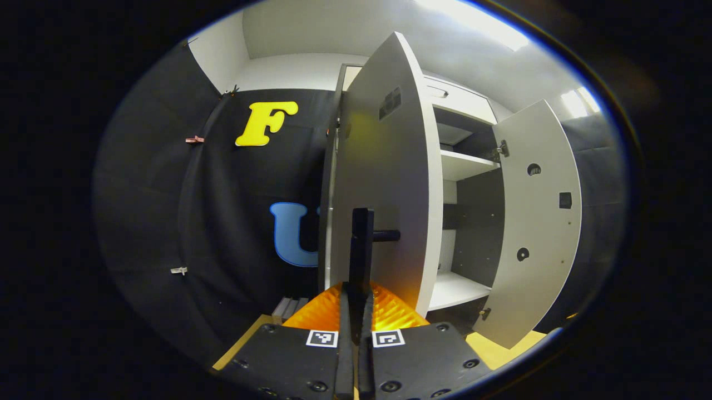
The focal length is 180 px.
1. the camera and the spot at pixel (388, 200) more than 10 centimeters apart? Yes or no?
Yes
2. Range to the spot at pixel (400, 307)? A rough figure will do.
9 centimeters
3. Okay, how far behind the spot at pixel (451, 183) does the spot at pixel (263, 175) sit? A rough figure will do.
9 centimeters
4. what is distance of the spot at pixel (351, 284) to the camera
A rough figure will do.
12 centimeters
5. In this picture, how far from the camera is the spot at pixel (282, 105)? A rough figure will do.
69 centimeters
6. What is the depth value of the spot at pixel (207, 174)? A rough figure will do.
57 centimeters
